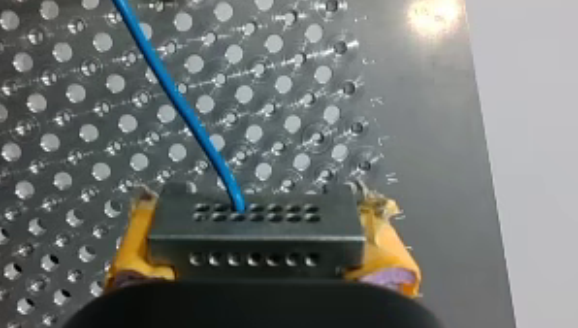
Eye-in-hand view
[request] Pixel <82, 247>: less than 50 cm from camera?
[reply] yes
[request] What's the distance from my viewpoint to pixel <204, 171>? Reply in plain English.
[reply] Maybe 32.1 cm.
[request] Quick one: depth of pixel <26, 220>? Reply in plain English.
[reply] Roughly 29.7 cm.
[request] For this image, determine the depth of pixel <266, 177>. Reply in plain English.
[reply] It's about 32.8 cm away.
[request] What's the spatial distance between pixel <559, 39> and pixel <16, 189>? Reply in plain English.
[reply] 30.8 cm
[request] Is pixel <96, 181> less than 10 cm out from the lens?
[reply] no
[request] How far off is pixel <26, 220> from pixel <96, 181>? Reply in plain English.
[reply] Roughly 4.1 cm in a straight line.
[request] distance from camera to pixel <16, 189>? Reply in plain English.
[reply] Pixel <16, 189> sits about 29.4 cm away.
